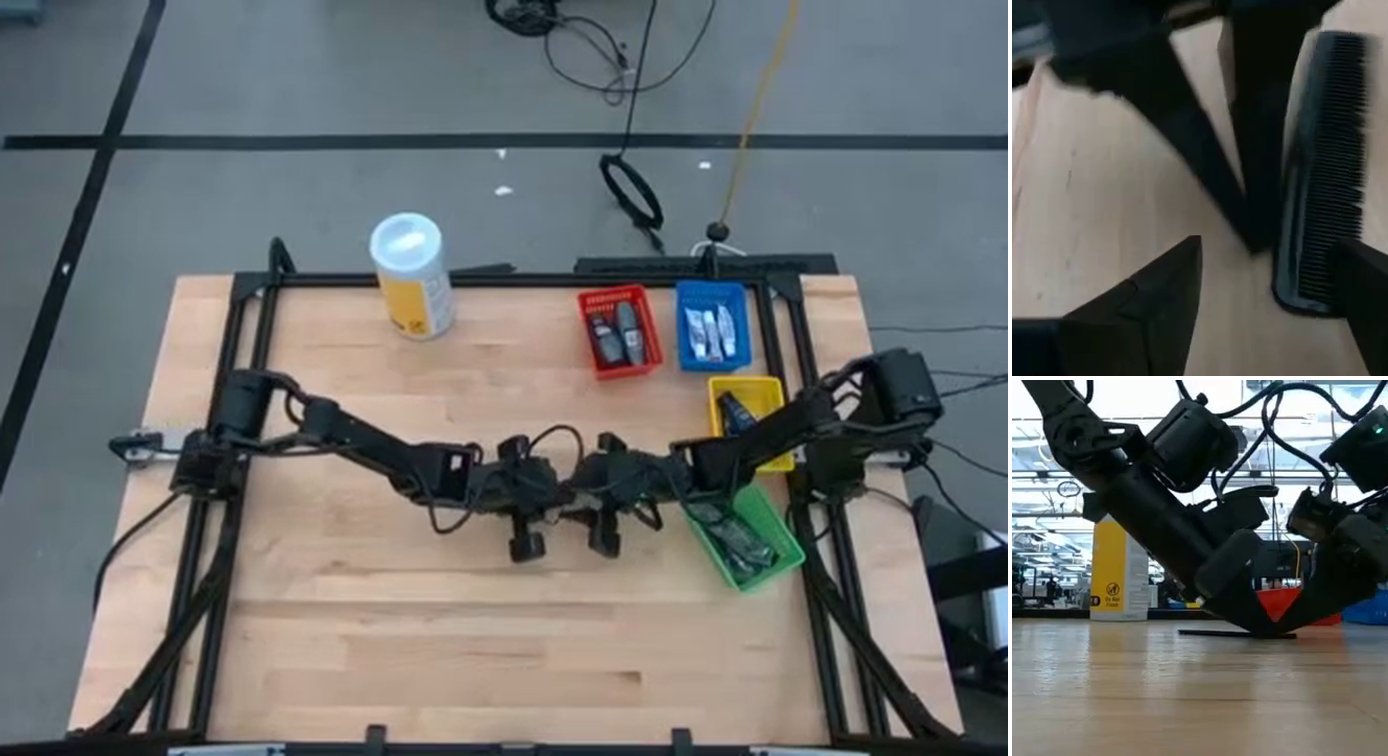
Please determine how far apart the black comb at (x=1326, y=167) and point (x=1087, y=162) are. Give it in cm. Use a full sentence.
In the real scene, the black comb at (x=1326, y=167) and point (x=1087, y=162) are separated by 9 cm, point to point.
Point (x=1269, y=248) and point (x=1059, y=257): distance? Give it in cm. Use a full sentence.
The distance from point (x=1269, y=248) to point (x=1059, y=257) is 7 cm.
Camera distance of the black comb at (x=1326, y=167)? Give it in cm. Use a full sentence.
Looking through the camera, the black comb at (x=1326, y=167) is about 12 cm away.
